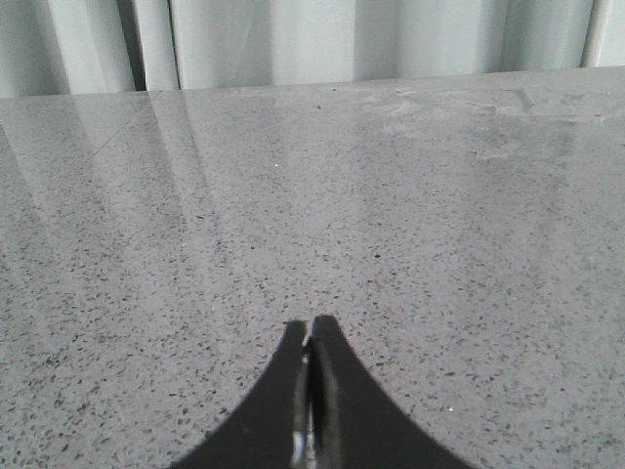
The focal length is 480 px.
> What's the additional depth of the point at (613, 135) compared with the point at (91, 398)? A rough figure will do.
22 centimetres
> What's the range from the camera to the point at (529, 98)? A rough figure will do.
52 centimetres
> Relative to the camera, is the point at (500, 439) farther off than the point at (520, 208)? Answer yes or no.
no
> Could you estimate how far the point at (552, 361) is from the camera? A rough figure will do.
20 centimetres
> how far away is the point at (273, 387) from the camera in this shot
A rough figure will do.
8 centimetres
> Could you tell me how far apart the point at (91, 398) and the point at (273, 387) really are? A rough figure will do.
15 centimetres
